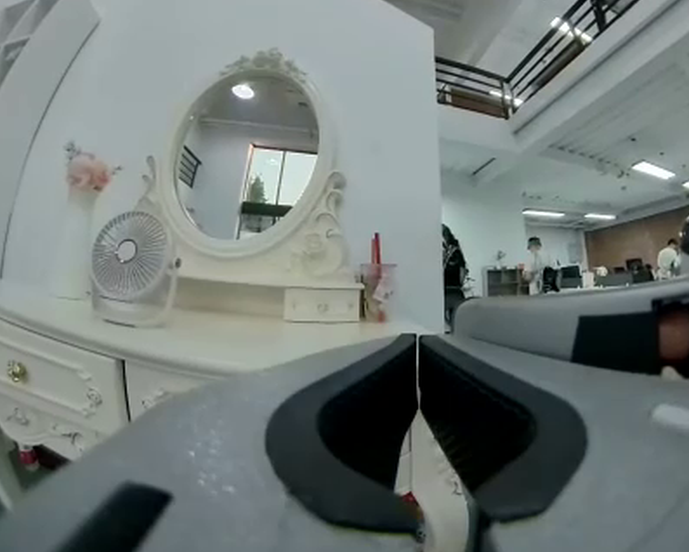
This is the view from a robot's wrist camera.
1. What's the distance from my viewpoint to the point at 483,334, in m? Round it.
0.09 m.
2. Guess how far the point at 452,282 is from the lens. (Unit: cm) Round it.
261 cm.
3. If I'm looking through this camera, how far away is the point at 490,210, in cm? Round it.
378 cm.
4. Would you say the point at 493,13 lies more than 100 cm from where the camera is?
Yes.
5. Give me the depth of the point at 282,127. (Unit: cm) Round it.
79 cm.
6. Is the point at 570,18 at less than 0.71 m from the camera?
No.
